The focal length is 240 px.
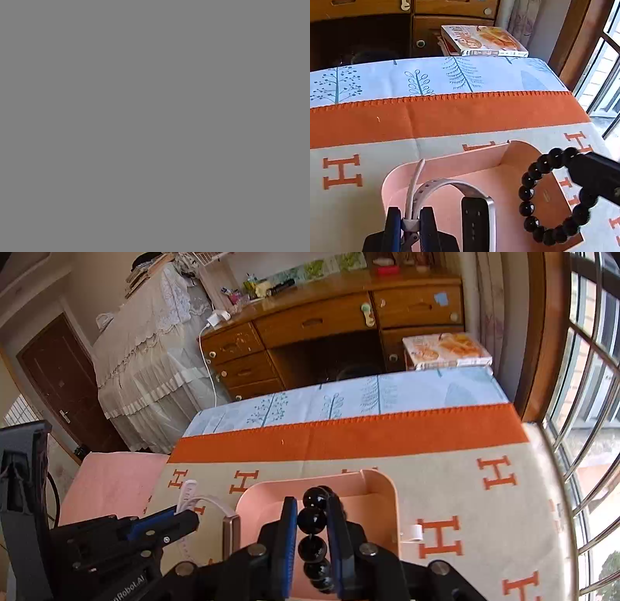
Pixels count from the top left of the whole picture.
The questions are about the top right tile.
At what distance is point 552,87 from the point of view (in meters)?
0.446

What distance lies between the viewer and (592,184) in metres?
0.130

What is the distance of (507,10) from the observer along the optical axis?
2.925 ft

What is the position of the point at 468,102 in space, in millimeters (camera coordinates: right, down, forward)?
(5, -35, 359)

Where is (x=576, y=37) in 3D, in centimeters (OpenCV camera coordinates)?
(40.5, -31.2, 73.2)

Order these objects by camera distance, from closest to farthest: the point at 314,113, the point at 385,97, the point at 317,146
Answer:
the point at 317,146, the point at 314,113, the point at 385,97

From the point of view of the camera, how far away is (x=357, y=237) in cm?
19.9

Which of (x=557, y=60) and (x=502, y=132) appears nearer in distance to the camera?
(x=502, y=132)

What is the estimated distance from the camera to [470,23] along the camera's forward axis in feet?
3.003

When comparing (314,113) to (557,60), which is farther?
(557,60)

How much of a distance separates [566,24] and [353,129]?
79.7cm

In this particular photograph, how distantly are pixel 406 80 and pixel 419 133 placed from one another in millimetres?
113

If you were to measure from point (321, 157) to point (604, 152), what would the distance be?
0.433 meters

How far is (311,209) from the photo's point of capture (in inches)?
8.00

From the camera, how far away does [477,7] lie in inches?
34.18

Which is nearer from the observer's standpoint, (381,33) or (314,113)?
(314,113)

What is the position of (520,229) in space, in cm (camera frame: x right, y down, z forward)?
(6.6, 11.0, 24.1)

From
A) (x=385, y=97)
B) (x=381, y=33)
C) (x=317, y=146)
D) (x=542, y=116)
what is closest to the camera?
(x=317, y=146)

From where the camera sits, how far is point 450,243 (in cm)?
8.8

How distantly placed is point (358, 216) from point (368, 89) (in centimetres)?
20.4

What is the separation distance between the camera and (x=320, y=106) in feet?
0.995

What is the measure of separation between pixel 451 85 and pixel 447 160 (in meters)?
0.178

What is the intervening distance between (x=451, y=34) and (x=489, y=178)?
56.4 cm
